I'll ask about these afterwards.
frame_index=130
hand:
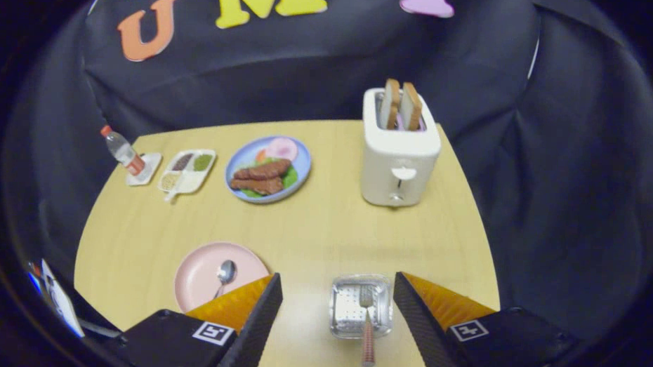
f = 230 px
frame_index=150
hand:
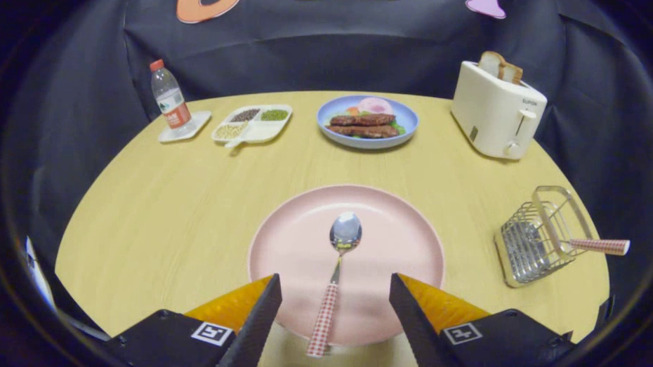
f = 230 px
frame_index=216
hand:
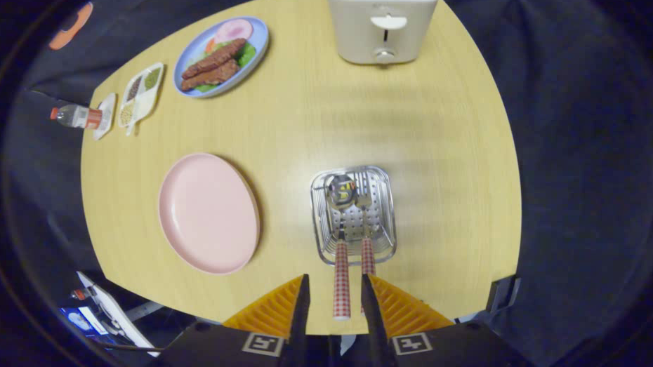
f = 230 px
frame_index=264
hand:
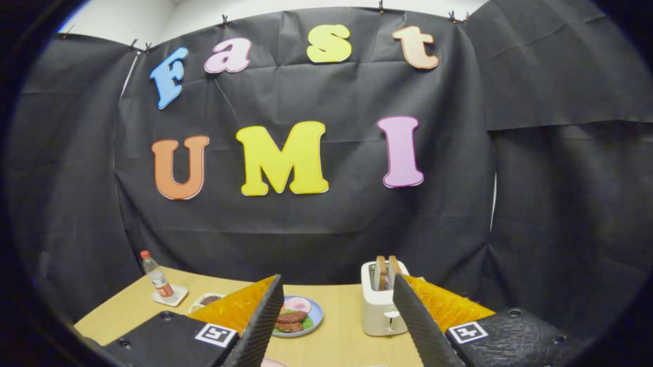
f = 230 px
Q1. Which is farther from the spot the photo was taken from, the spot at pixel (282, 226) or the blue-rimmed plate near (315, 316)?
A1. the spot at pixel (282, 226)

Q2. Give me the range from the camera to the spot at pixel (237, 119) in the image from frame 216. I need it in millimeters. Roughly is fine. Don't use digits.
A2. three hundred thirty-two millimetres

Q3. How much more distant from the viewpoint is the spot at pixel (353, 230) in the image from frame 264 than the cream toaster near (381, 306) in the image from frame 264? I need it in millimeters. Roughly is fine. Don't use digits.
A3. four hundred forty-one millimetres

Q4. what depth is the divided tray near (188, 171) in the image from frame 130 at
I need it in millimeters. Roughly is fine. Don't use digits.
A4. five hundred seventeen millimetres

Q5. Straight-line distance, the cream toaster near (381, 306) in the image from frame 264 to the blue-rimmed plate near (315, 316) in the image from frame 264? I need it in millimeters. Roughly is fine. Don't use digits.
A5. two hundred fifty-one millimetres

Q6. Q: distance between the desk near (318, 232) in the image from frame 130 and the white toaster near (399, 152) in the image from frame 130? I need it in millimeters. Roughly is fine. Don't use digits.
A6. two hundred twenty-three millimetres

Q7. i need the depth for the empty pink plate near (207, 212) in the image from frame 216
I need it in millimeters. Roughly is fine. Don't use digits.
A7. three hundred twenty-nine millimetres

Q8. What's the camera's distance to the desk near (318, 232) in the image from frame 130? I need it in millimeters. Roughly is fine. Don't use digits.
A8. four hundred sixteen millimetres

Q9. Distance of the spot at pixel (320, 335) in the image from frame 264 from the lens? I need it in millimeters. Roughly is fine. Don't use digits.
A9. four hundred seventy-two millimetres

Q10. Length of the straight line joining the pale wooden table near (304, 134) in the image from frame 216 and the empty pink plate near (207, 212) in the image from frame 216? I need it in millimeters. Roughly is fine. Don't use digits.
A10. two hundred ten millimetres

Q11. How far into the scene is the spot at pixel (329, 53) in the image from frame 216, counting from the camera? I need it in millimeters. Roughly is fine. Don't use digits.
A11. three hundred fifteen millimetres

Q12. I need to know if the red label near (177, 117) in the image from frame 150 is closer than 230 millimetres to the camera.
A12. no

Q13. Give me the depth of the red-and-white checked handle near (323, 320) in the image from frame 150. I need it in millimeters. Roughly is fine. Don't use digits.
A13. one hundred fifty-one millimetres

